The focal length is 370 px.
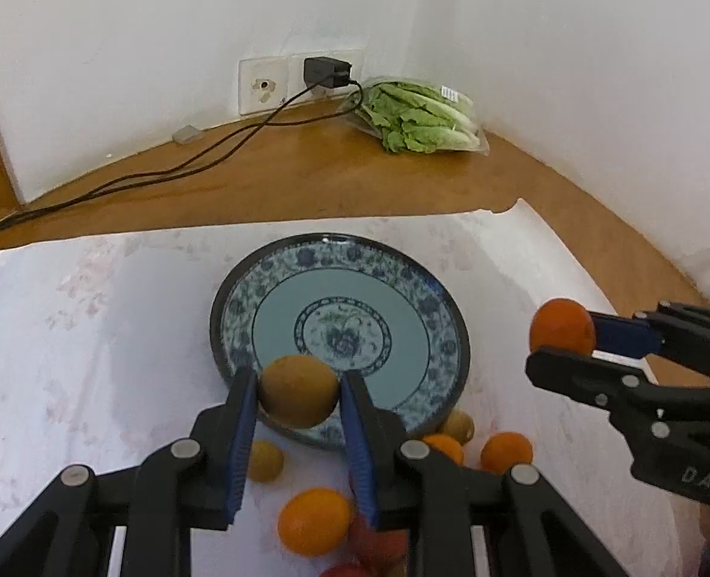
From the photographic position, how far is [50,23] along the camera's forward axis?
0.198 metres

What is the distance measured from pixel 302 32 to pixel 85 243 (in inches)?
17.61

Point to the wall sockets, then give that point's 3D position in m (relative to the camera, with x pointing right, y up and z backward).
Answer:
(299, 82), at (-0.079, 0.331, -0.520)

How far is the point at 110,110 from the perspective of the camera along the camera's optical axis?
1.072ft

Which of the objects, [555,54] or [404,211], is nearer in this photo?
[404,211]

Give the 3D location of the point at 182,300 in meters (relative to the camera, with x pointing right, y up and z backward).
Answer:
(-0.124, -0.009, -0.246)

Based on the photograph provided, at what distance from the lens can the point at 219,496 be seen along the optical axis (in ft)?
0.214

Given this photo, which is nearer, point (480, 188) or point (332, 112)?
point (480, 188)

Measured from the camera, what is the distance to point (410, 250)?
33.4cm

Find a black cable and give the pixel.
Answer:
(100, 190)

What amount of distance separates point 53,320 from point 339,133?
435mm

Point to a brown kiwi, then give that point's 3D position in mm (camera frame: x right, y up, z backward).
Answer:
[299, 392], at (-17, -32, -109)

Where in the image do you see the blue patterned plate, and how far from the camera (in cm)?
(341, 265), 29.3 cm

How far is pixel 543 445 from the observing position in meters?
0.226

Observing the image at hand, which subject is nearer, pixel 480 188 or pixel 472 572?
pixel 472 572

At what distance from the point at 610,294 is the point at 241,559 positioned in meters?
0.462

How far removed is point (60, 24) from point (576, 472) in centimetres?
61.1

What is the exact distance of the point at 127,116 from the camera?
35.0 cm

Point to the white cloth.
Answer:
[82, 355]

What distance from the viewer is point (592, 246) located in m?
0.446

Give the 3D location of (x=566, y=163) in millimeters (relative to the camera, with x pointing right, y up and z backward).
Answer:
(410, 228, -589)

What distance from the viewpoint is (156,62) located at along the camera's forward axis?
33.4 centimetres
